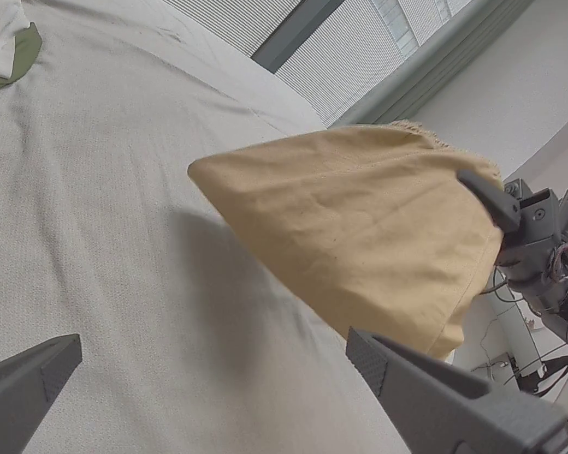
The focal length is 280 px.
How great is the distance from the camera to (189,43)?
0.643m

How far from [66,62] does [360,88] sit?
1821 millimetres

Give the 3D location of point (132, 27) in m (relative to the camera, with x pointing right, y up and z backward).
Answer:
(-0.286, 0.406, -0.427)

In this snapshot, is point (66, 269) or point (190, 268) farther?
point (190, 268)

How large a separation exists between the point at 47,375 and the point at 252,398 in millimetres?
212

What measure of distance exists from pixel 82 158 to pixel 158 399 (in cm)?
22.0

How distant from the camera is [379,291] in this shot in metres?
0.160

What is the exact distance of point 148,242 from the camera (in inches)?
9.21

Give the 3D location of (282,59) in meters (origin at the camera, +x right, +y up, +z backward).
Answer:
(0.025, 0.853, -1.323)

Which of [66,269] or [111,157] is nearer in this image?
[66,269]

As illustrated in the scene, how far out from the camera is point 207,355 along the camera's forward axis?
0.735ft

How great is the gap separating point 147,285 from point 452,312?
211 millimetres

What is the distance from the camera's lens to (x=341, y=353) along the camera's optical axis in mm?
386

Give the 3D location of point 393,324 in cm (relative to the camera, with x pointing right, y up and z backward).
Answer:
(5.9, -5.1, -14.8)

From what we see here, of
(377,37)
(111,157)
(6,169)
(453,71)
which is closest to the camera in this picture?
(6,169)

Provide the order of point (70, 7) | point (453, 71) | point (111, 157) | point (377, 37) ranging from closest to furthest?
point (111, 157) → point (70, 7) → point (377, 37) → point (453, 71)

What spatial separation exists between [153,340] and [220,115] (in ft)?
1.405

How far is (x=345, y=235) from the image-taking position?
0.613 feet

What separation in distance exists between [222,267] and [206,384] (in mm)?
122

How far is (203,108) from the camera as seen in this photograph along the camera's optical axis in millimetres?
458

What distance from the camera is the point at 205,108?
0.467 m

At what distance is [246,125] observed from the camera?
571 mm

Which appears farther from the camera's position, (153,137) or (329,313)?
(153,137)
